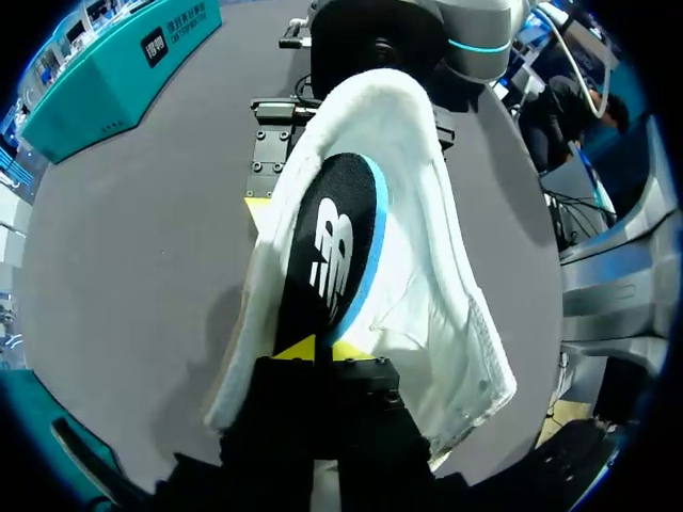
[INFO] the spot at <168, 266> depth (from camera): 14.8 centimetres
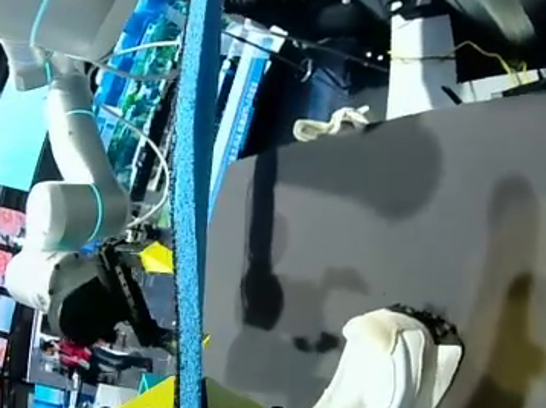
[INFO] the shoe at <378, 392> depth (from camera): 21.9 centimetres
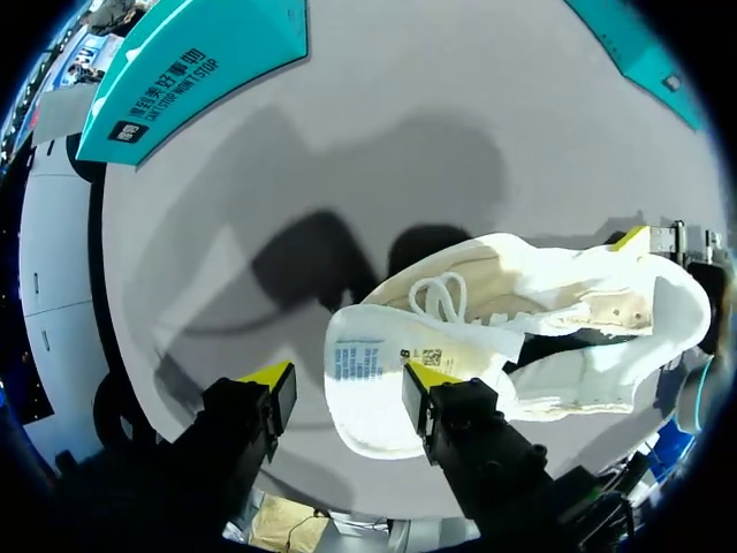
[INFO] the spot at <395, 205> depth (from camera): 17.8 centimetres
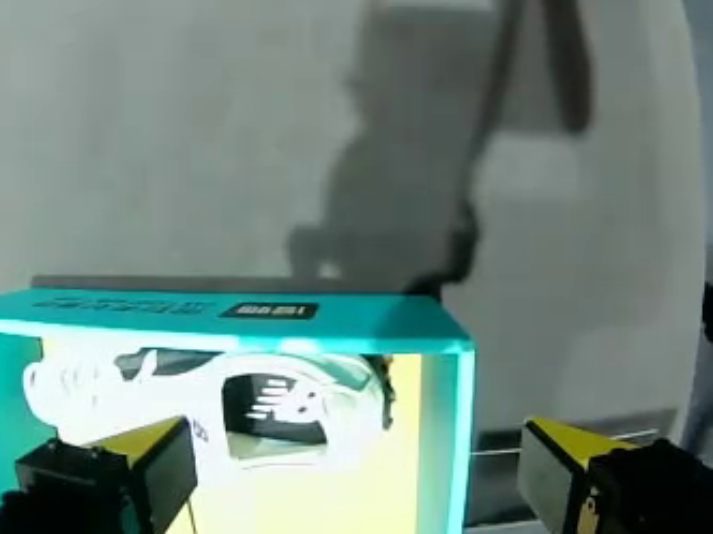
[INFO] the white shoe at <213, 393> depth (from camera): 25.1 centimetres
